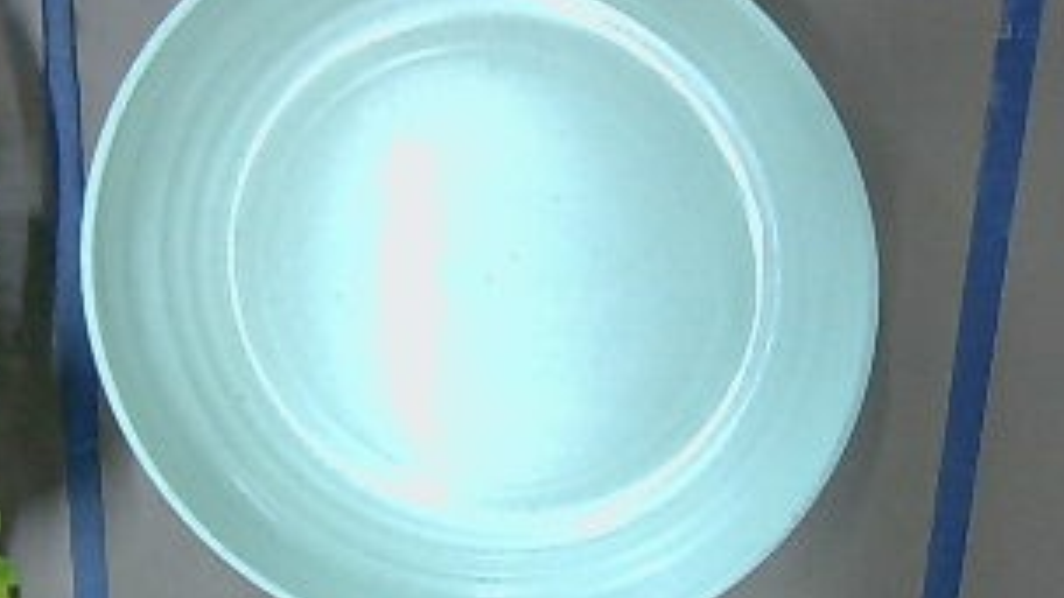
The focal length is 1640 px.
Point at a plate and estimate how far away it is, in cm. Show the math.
Pixel: (481, 267)
Edges: (85, 272), (876, 272)
Span in the image = 876 - 85 = 791 px
Real span ≈ 19.7 cm
Depth = focal length * real span / span in the image = 1640 * 19.7 / 791 = 40.8 cm
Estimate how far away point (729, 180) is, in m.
0.406
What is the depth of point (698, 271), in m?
0.416
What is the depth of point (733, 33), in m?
0.384
